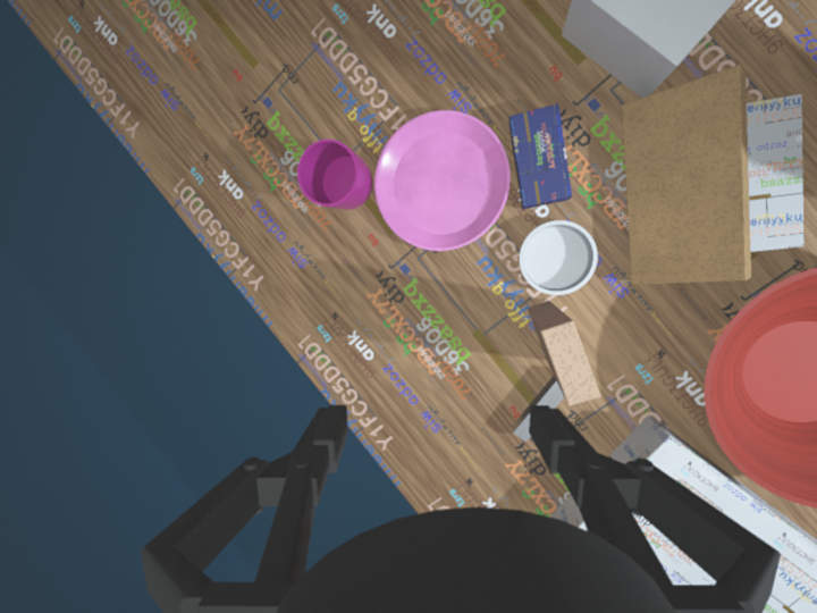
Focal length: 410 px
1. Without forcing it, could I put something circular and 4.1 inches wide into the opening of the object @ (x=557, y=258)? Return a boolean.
False
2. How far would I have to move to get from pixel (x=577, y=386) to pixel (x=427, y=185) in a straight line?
10.2 inches.
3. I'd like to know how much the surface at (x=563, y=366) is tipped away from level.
0°.
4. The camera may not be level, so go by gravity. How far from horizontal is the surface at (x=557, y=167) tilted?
0°.
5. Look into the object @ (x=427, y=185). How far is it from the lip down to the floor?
0.5 inches.
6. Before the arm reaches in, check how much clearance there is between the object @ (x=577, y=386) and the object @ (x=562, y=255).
0.3 inches.
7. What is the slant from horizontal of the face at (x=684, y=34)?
0°.
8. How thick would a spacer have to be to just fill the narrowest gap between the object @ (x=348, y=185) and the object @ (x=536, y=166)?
6.0 inches.
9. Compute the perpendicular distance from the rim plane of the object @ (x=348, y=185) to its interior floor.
2.1 inches.
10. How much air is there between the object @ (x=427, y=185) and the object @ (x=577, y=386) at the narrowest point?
3.6 inches.
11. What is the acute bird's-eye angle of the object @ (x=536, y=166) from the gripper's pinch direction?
80°.
